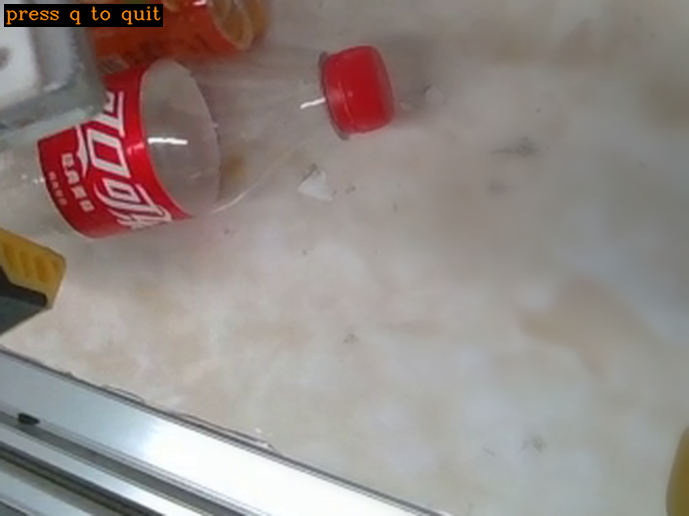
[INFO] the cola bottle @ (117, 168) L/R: left
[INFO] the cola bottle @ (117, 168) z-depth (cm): 29.6
